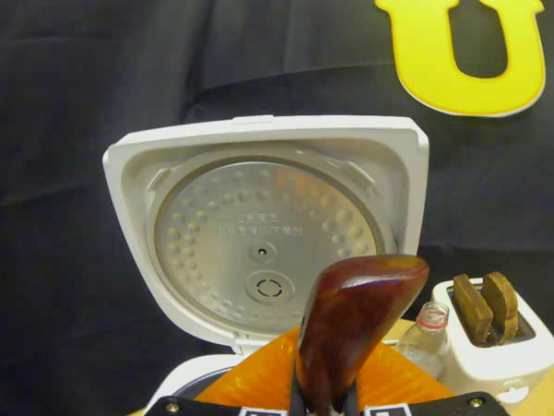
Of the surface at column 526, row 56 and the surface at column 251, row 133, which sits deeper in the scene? The surface at column 526, row 56
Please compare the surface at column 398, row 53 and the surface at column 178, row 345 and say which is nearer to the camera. The surface at column 398, row 53
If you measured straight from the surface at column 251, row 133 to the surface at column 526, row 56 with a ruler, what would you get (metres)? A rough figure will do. 0.55 meters
